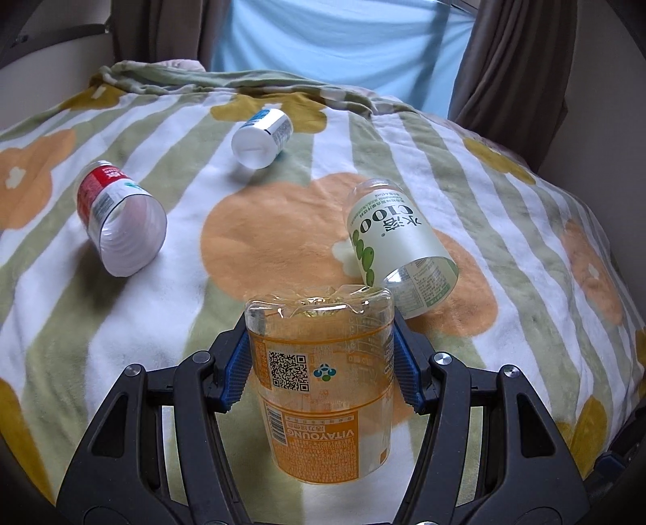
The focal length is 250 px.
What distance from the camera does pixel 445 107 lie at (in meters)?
0.98

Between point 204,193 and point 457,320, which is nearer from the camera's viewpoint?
point 457,320

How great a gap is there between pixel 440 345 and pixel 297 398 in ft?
0.43

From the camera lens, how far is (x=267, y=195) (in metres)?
0.26

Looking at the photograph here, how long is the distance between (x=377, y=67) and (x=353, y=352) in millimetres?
1181

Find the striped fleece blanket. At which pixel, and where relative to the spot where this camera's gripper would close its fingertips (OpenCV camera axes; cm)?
[162,323], offset (-10.5, 1.5, 0.4)

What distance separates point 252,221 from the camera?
225 mm

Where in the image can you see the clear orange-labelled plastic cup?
(323, 380)

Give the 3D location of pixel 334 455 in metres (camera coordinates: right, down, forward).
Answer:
(0.005, 0.078, 0.070)

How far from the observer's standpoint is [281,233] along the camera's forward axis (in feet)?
0.73

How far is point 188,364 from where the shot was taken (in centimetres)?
7.0

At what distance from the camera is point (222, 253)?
0.19m

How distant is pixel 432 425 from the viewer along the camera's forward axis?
5.1 centimetres

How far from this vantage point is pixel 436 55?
2.663 ft

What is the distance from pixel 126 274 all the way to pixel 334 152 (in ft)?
1.07

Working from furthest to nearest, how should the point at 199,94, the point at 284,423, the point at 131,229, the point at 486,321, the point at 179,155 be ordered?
the point at 199,94
the point at 179,155
the point at 486,321
the point at 131,229
the point at 284,423

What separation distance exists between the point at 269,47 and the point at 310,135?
2.634 ft

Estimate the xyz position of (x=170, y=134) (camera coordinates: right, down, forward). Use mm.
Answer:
(-252, -189, 325)

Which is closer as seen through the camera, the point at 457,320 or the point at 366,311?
the point at 366,311
